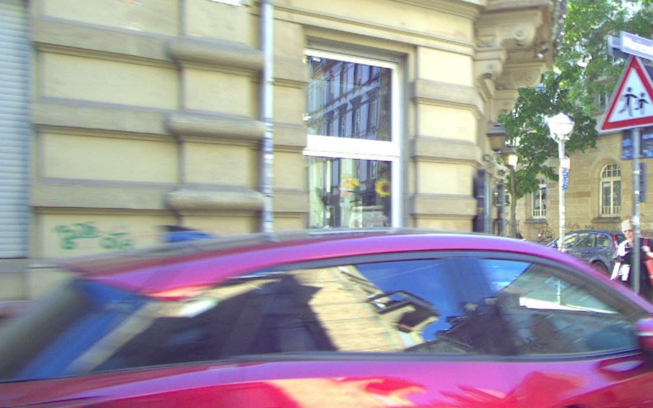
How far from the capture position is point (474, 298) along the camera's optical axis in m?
3.45

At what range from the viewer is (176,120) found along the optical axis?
5.38 metres

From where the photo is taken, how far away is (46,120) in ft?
17.2

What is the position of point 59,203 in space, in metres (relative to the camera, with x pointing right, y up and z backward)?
(-2.23, 0.00, -5.22)

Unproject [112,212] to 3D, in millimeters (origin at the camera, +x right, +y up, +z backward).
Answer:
(-1882, -77, -5434)

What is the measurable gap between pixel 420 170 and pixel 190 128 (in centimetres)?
269

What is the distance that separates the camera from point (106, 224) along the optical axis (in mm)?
5412

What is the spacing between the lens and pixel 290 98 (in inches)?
243

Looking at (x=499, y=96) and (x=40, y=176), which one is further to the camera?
(x=499, y=96)

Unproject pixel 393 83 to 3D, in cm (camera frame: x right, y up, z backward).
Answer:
(84, 143, -704)

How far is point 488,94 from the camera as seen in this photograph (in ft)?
30.4

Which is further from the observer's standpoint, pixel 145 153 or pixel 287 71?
pixel 287 71

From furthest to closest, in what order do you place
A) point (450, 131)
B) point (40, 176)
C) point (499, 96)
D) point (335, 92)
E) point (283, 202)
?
point (499, 96)
point (335, 92)
point (450, 131)
point (283, 202)
point (40, 176)

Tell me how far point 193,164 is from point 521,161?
64.2 ft

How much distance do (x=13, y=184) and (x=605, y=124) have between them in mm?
5706

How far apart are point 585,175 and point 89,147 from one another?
21.1 metres

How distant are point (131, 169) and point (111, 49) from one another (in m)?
1.03

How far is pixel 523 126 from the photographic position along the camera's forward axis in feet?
70.3

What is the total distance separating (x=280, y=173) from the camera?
6.12m

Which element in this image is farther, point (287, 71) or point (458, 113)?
point (458, 113)

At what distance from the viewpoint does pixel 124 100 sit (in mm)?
5503

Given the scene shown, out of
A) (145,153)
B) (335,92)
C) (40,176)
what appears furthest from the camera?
(335,92)

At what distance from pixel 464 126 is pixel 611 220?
55.8ft
